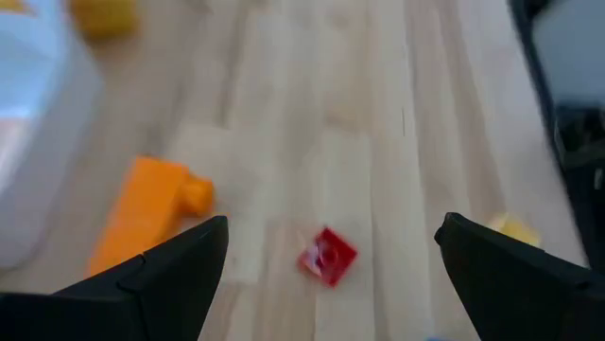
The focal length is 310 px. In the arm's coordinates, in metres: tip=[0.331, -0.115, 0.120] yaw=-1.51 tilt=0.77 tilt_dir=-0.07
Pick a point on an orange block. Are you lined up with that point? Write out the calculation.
Orange block: at (146, 218)
Going straight down, the gripper lands at: (298, 269)
Gap right in the image ≈ -0.105 m
Gap up in the image ≈ 0.027 m
Image right, in the arm's axes = (cos(yaw), sin(yaw)) = (cos(-1.51), sin(-1.51)) = (0.061, -0.998)
Image up, in the arm's axes = (-sin(yaw), cos(yaw)) = (0.998, 0.061)
Move = gap right * image right + gap up * image up = -0.105 * (0.061, -0.998) + 0.027 * (0.998, 0.061) = (0.021, 0.106) m
New position = tip + move = (0.331, -0.115) + (0.021, 0.106) = (0.352, -0.009) m
Length of the move = sqrt(0.021^2 + 0.106^2) = 0.108 m
Lined up (within 0.02 m)? 0.108 >= 0.02, so no
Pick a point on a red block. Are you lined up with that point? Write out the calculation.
Red block: at (329, 255)
Going straight down, the gripper lands at: (298, 269)
Gap right in the image ≈ 0.022 m
Gap up in the image ≈ 0.008 m
Image right, in the arm's axes = (cos(yaw), sin(yaw)) = (cos(-1.51), sin(-1.51)) = (0.061, -0.998)
Image up, in the arm's axes = (-sin(yaw), cos(yaw)) = (0.998, 0.061)
Move = gap right * image right + gap up * image up = 0.022 * (0.061, -0.998) + 0.008 * (0.998, 0.061) = (0.009, -0.021) m
New position = tip + move = (0.331, -0.115) + (0.009, -0.021) = (0.340, -0.136) m
Length of the move = sqrt(0.009^2 + (-0.021)^2) = 0.023 m
Lined up (within 0.02 m)? 0.023 >= 0.02, so no
